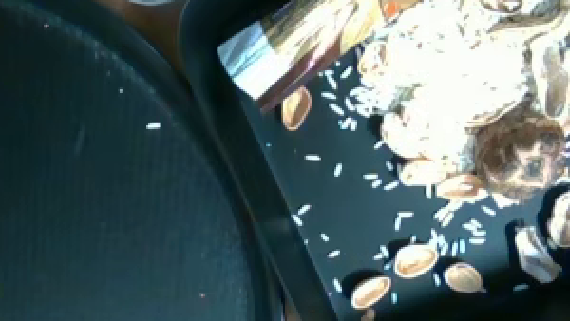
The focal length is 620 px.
depth reading for pixel [246, 228] (metres): 0.286
pixel [154, 226] / pixel [502, 251] distance (metres): 0.161
camera-to-pixel [502, 251] distance (metres): 0.282
pixel [202, 23] distance from lens (metres): 0.257
